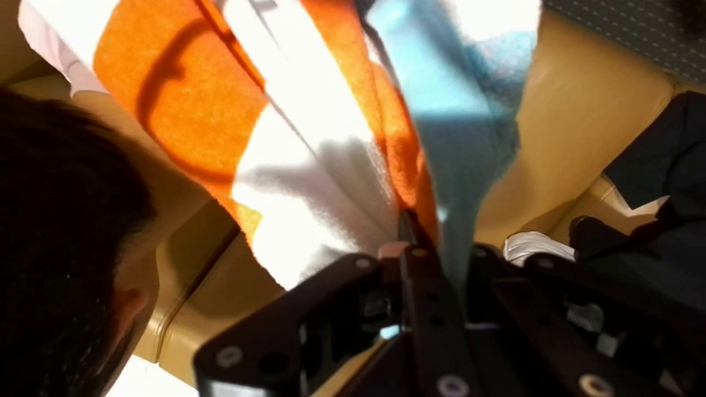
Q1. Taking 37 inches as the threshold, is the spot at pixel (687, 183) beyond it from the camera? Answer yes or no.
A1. No

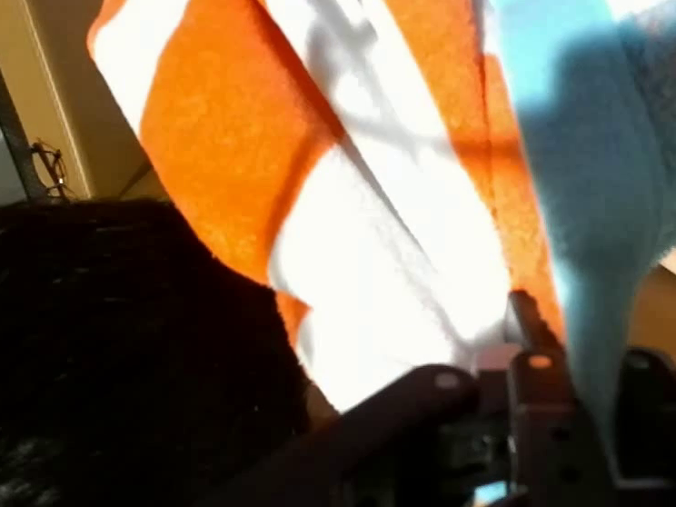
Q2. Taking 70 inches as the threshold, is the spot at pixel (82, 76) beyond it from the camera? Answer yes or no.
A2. No

